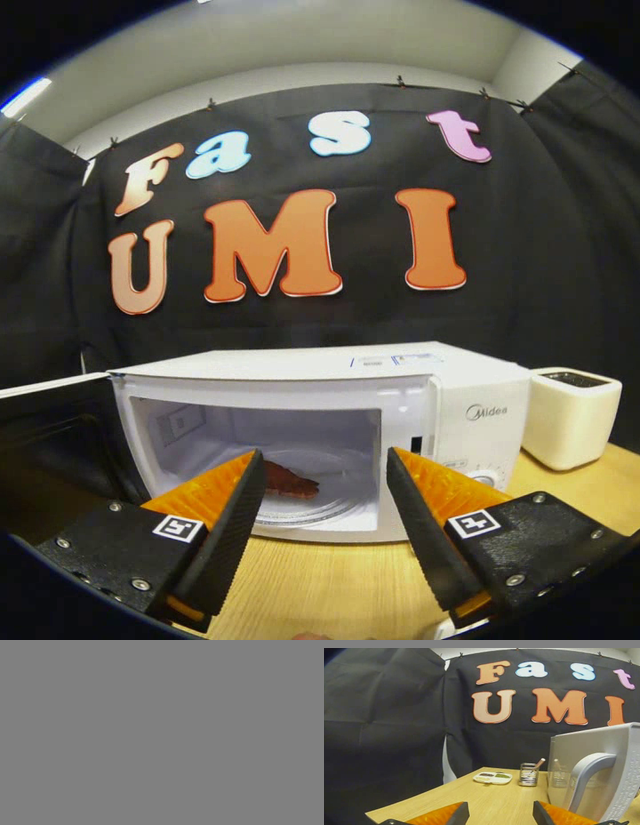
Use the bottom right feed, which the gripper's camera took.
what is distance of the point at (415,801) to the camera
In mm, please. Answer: 367
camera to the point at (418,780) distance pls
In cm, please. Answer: 88.1
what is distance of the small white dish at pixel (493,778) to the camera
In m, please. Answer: 0.611
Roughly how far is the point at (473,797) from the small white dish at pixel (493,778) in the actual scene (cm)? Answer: 20.1
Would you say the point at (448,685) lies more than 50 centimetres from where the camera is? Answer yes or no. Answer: yes
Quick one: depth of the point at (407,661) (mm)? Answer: 799
